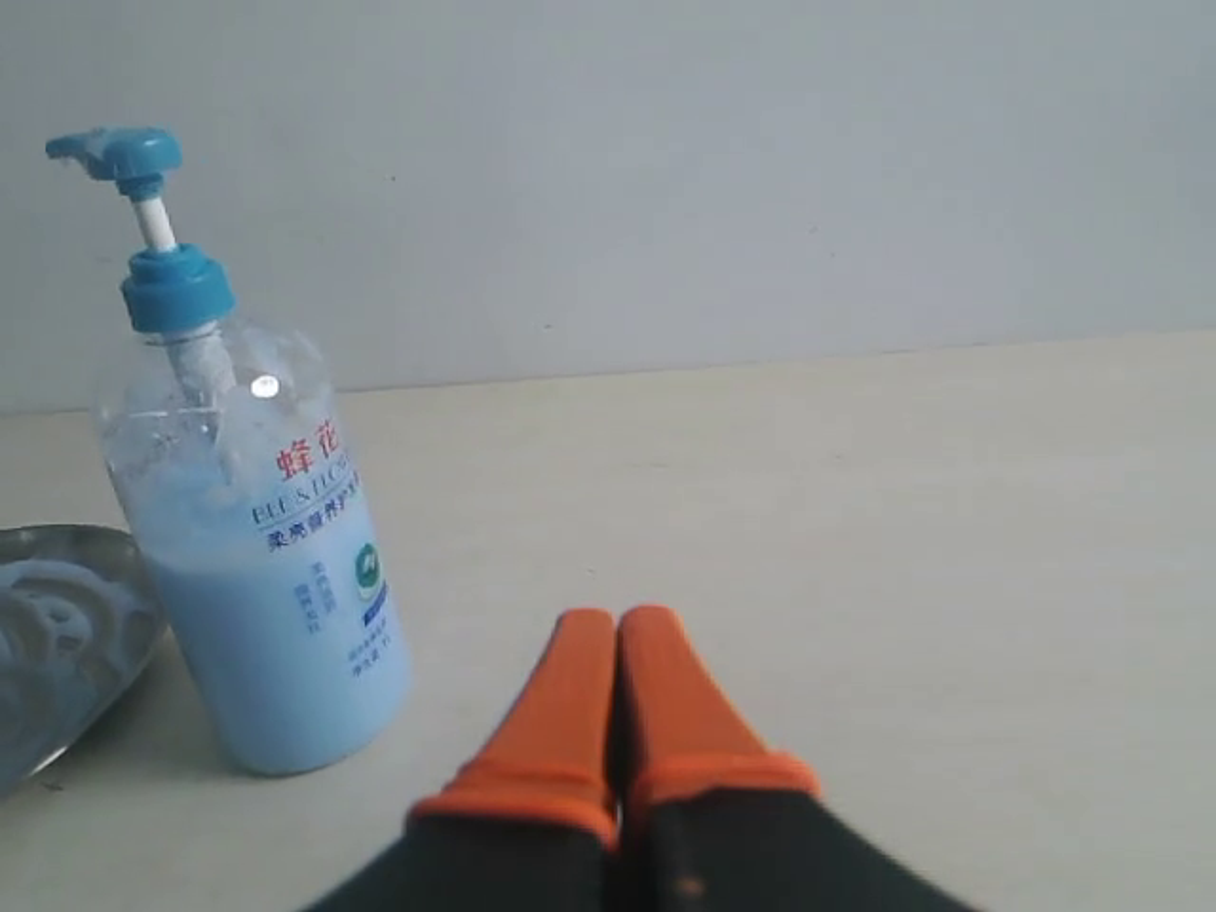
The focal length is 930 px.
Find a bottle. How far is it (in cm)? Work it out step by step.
Position in the image: (265, 551)
Edge pixels: (129, 127), (321, 766)
Apparent span = √((321 - 129)² + (766 - 127)²) = 667 px
Actual span ≈ 26.4 cm
Depth = focal length × actual span / apparent span = 930 × 26.4 / 667 = 36.8 cm
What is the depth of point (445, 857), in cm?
6.7
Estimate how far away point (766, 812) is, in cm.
7.4
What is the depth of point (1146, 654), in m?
0.41
